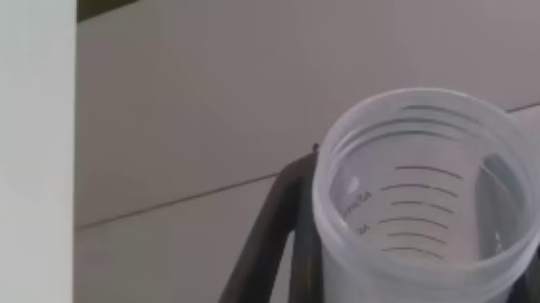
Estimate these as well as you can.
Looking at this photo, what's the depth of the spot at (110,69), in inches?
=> ~51.4 in
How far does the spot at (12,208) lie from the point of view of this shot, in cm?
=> ~36.3 cm
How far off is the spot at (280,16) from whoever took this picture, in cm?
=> ~120.5 cm
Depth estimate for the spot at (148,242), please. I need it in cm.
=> ~122.9 cm
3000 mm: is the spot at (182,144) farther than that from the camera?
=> no
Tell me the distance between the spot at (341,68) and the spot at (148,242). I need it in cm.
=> ~49.8 cm
